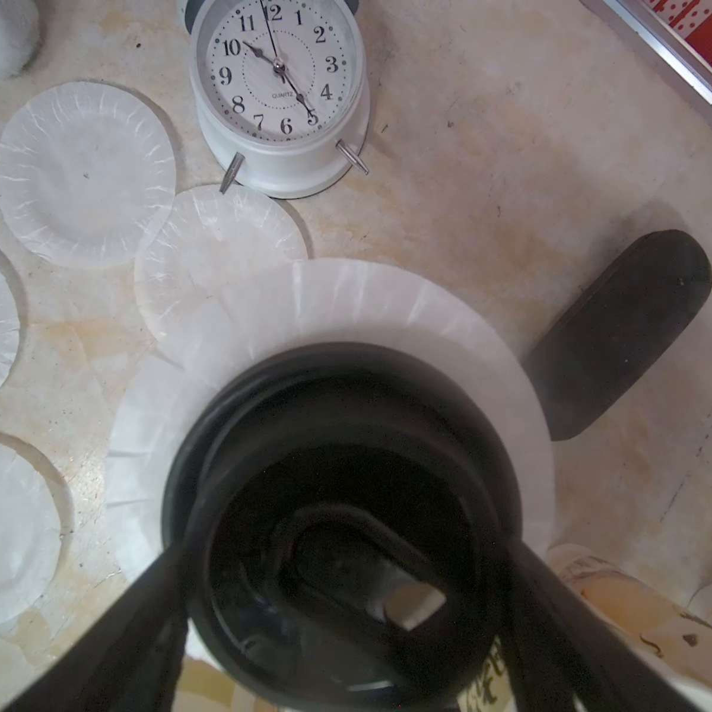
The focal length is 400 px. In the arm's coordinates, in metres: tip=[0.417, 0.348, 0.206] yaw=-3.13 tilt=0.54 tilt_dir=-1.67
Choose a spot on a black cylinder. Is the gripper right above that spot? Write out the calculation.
Black cylinder: pixel (344, 419)
Going straight down, the gripper lands at: (341, 577)
Offset right in the image: about -0.002 m
Offset up in the image: about 0.037 m
Image right, in the arm's axes = (cos(yaw), sin(yaw)) = (cos(-3.13), sin(-3.13)) = (-1.000, -0.012)
Image up, in the arm's axes = (-sin(yaw), cos(yaw)) = (0.012, -1.000)
Move = offset right * image right + offset up * image up = -0.002 * (-1.000, -0.012) + 0.037 * (0.012, -1.000) = (0.002, -0.037) m
Target = tip + move = (0.417, 0.348) + (0.002, -0.037) = (0.419, 0.311) m
Length of the move = sqrt(0.002^2 + (-0.037)^2) = 0.037 m
Lined up (within 0.02 m)? 0.037 >= 0.02, so no
